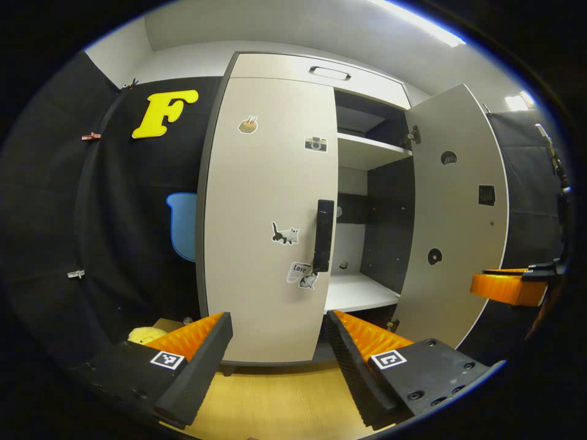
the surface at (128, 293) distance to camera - 0.622 m
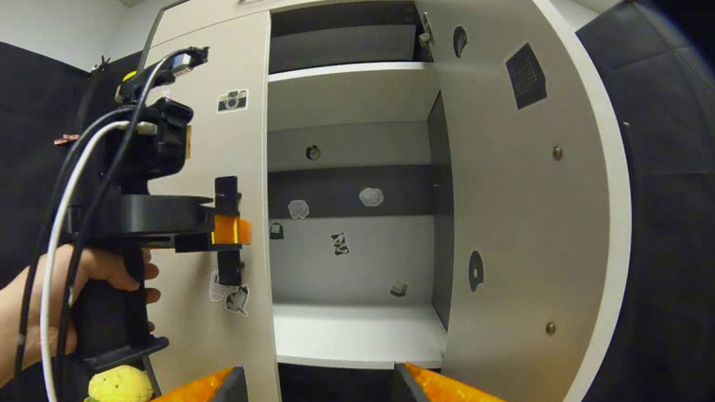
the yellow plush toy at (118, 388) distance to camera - 0.407 m
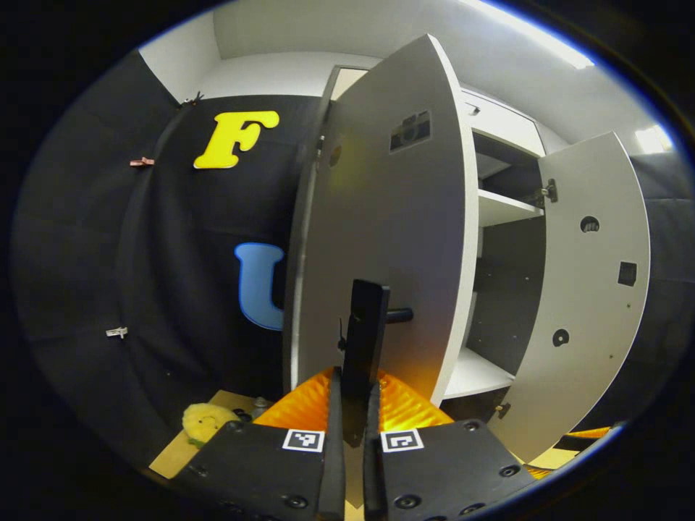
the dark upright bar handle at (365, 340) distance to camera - 0.104 m
